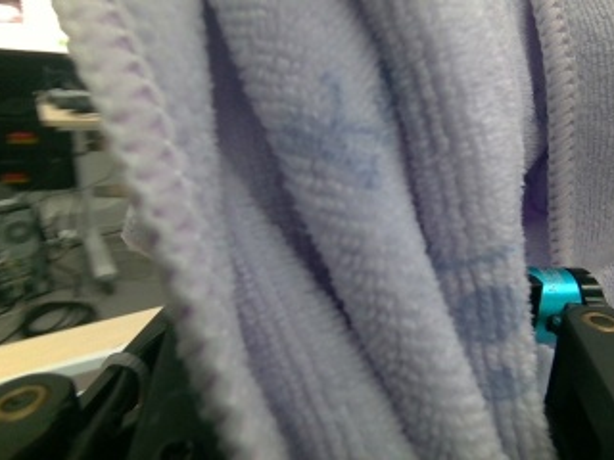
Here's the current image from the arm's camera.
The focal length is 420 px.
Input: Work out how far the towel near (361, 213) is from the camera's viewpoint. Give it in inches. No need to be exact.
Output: Estimated at 2 in.
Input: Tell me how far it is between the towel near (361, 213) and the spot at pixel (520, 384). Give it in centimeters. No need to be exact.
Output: About 4 cm, straight-line.
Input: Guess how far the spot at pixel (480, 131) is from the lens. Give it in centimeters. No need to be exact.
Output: I'd estimate 6 cm.
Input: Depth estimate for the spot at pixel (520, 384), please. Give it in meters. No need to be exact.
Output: 0.06 m from the camera.
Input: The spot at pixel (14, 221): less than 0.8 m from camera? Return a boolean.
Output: False
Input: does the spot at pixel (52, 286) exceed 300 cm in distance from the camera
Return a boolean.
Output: False
